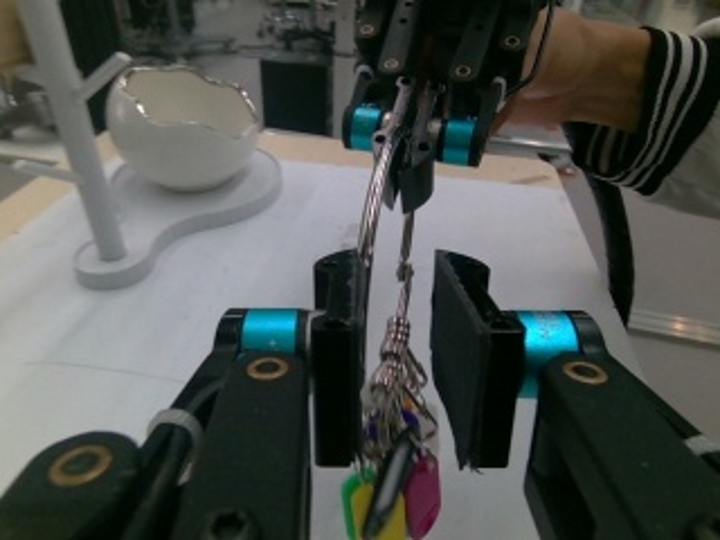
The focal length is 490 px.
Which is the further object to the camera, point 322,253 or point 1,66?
point 1,66

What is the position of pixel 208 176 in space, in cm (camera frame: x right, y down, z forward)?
(-13.9, -8.5, 44.3)

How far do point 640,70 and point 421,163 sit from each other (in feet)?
0.67

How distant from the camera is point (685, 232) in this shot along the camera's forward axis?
1.80 meters

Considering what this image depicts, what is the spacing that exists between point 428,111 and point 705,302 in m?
1.66

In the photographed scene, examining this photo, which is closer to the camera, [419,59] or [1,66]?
[419,59]

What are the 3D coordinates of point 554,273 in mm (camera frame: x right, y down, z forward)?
(165, 3, 417)

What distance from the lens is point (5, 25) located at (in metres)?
2.38

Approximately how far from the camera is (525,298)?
386 mm

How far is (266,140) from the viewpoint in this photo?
625 millimetres

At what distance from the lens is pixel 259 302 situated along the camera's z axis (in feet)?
1.20

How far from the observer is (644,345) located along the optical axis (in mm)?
1331

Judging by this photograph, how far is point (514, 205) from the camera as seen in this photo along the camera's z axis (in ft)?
1.67

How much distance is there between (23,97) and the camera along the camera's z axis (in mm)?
1988

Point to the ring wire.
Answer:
[379,190]

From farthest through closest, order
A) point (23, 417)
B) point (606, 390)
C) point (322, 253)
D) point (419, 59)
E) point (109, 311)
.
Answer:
point (322, 253)
point (109, 311)
point (23, 417)
point (419, 59)
point (606, 390)

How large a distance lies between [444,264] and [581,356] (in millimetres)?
38
